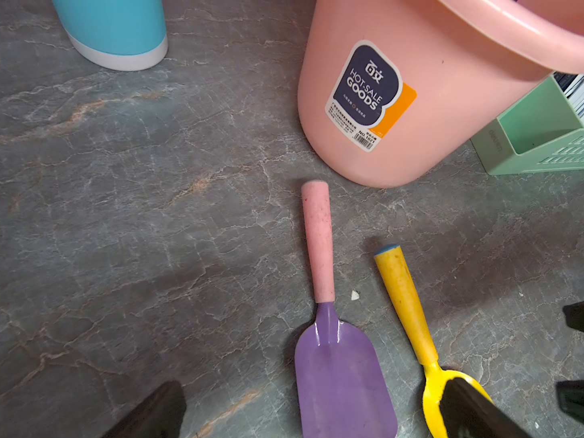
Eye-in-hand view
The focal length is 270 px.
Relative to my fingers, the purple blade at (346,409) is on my right.
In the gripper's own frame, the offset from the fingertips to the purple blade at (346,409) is 25 mm right, 109 mm down and 65 mm forward.
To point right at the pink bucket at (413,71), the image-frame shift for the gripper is up.
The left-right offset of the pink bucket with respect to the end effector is 63 mm right.
